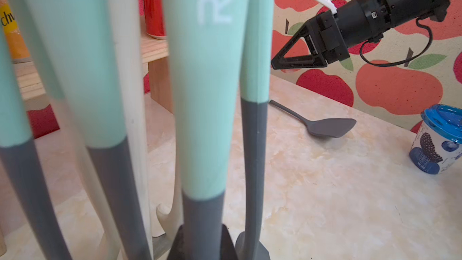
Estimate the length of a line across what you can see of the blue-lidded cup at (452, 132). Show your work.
Physical span ≈ 12.1 cm
Opposite edges: (441, 171), (460, 109)
Span in the image = √((460 − 441)² + (171 − 109)²) = 65 px
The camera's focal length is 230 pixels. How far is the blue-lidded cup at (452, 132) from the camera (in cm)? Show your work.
Distance from the camera = focal length × physical span / span in the image = 230 × 12.1 / 65 = 42.8 cm
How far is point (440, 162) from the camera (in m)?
0.445
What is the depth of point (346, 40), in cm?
28.9
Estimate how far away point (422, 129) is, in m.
0.466
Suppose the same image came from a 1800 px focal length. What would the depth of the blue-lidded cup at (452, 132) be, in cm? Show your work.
Distance from the camera = focal length × physical span / span in the image = 1800 × 12.1 / 65 = 335.1 cm
